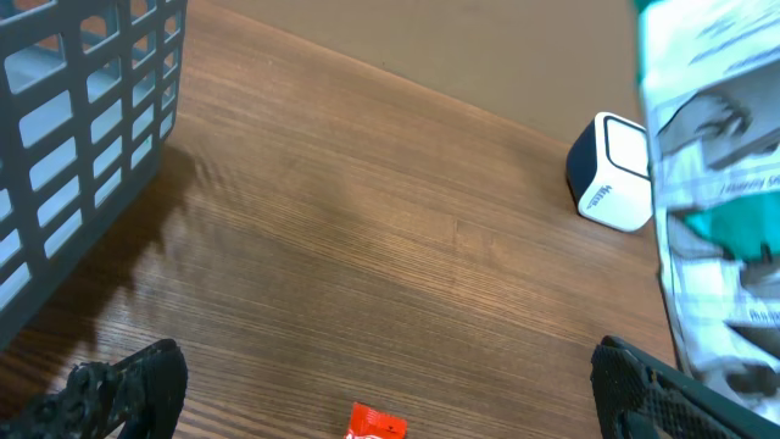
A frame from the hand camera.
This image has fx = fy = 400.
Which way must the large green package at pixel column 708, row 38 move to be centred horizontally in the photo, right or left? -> left
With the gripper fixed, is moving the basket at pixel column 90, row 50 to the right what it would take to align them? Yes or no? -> yes
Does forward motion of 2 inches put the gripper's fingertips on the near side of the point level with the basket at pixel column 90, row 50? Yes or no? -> yes
